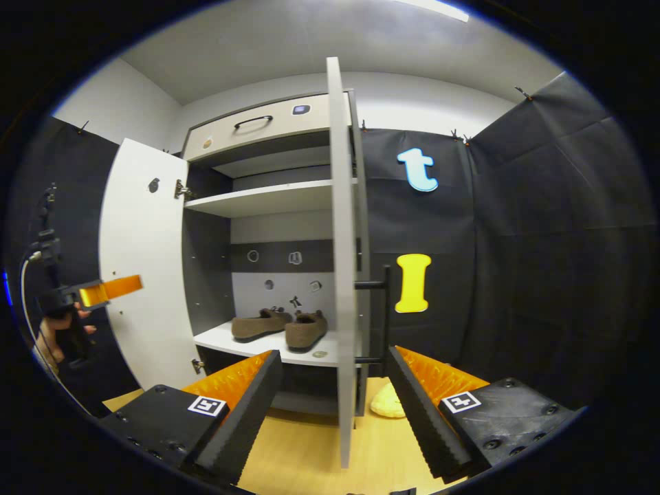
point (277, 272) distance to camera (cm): 76.6
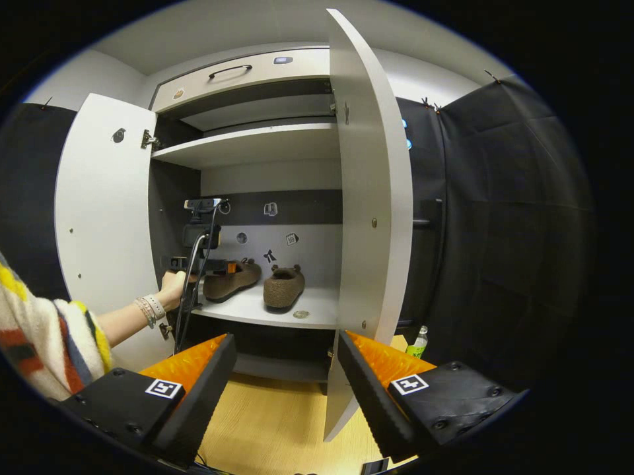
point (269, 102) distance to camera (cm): 47.3
